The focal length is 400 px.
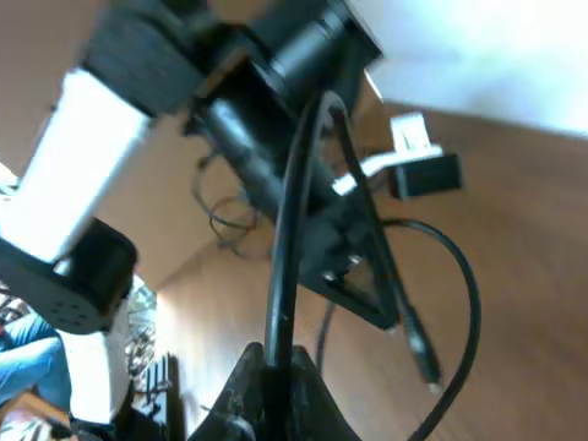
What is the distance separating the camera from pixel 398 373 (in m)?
0.468

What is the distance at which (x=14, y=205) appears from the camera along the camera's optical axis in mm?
294

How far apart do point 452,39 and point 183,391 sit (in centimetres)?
75.5

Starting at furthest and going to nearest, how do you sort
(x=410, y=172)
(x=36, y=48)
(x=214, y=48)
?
1. (x=36, y=48)
2. (x=410, y=172)
3. (x=214, y=48)

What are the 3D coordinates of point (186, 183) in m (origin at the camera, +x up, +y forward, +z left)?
(0.097, 1.029, 0.279)

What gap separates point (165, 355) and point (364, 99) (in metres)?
0.805

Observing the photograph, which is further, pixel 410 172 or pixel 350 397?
pixel 350 397

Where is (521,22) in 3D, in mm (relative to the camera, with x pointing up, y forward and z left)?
(254, 515, -292)

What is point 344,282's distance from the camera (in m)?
0.277

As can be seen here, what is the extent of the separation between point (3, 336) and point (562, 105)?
1964 mm

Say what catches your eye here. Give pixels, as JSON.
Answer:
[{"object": "cable", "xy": [284, 245]}]

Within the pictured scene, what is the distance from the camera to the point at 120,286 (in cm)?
38.5

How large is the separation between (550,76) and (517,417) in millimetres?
436

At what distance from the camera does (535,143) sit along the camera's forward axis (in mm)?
603

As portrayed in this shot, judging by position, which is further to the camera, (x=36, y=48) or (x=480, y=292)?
(x=36, y=48)

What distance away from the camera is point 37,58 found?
32.57 inches

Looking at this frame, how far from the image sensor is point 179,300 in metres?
0.961

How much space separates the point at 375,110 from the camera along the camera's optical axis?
1053 millimetres
